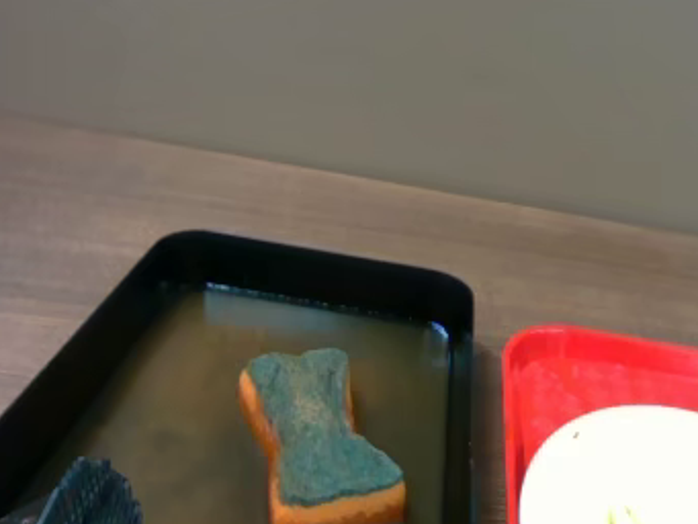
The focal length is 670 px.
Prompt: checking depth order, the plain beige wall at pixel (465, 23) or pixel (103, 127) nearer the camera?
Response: the plain beige wall at pixel (465, 23)

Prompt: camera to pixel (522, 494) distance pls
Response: 28.3 centimeters

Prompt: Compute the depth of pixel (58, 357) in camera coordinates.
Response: 30.8 centimeters

